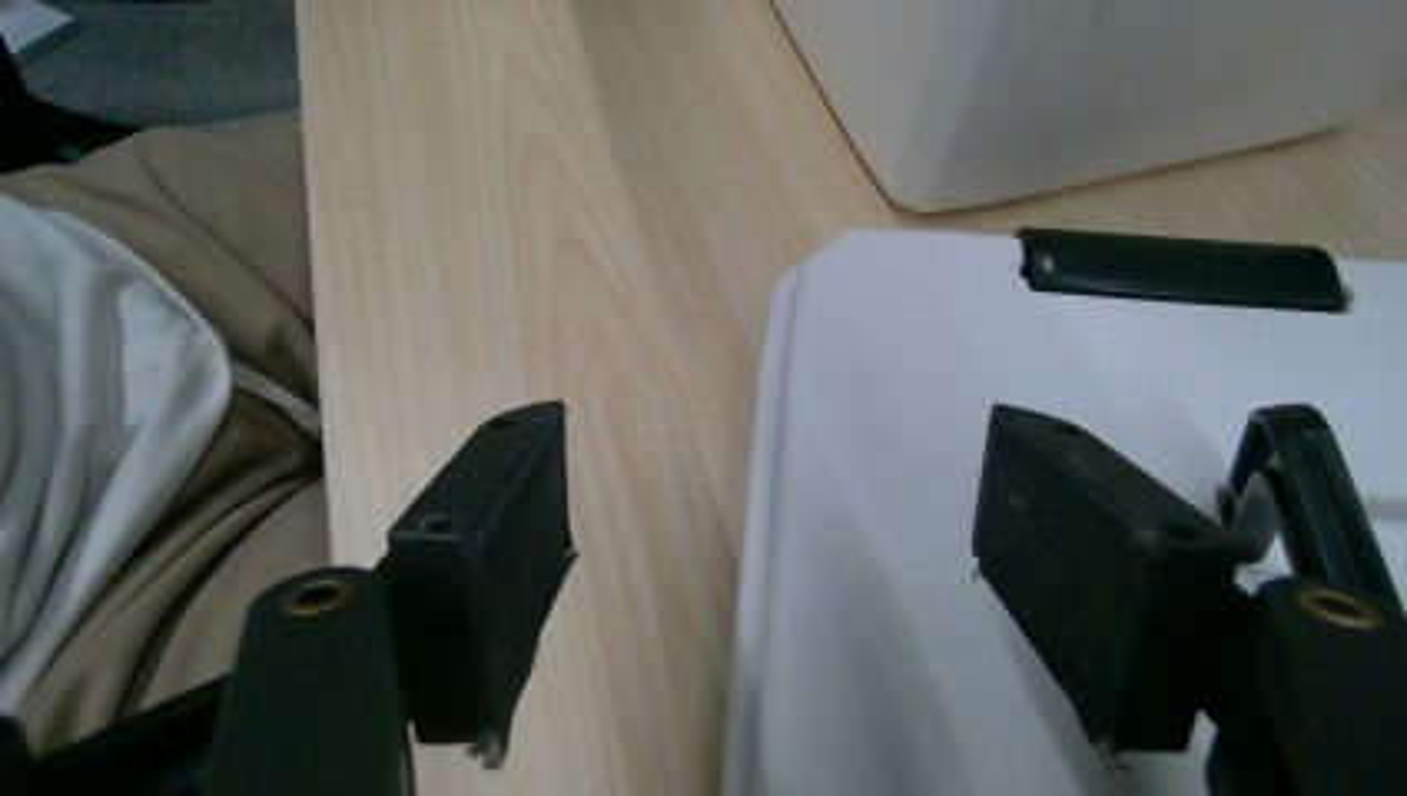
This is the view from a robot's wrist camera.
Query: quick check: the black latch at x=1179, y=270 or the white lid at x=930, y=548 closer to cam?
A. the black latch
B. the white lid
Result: B
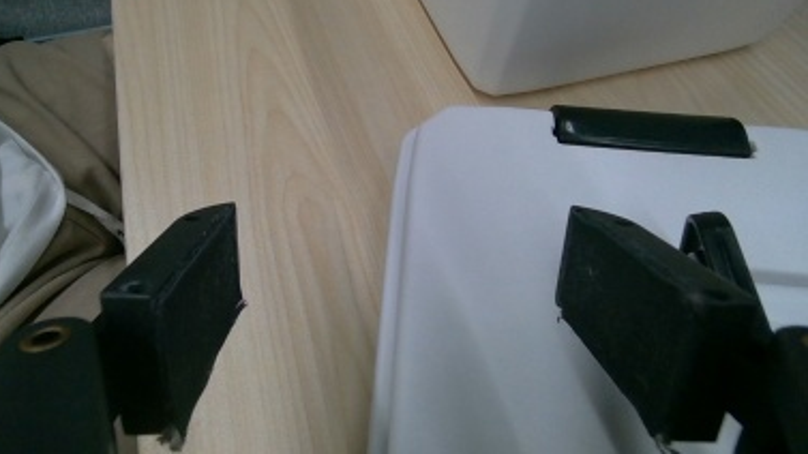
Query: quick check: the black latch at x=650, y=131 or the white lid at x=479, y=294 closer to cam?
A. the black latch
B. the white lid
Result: B
